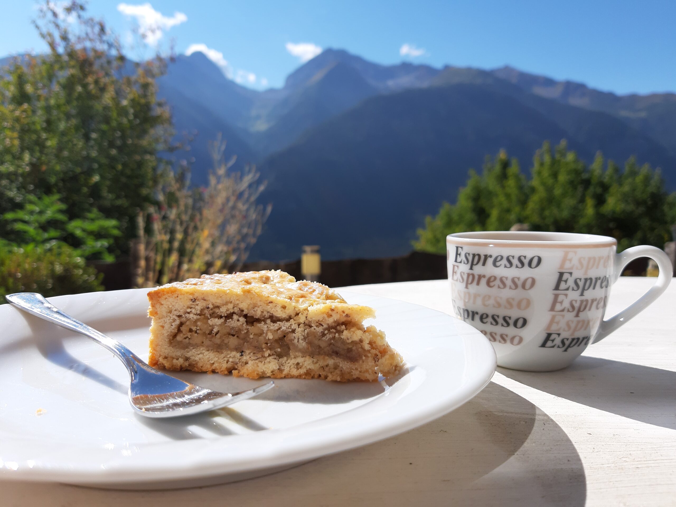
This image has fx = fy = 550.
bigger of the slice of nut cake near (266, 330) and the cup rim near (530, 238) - The slice of nut cake.
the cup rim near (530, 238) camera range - 27.5 cm.
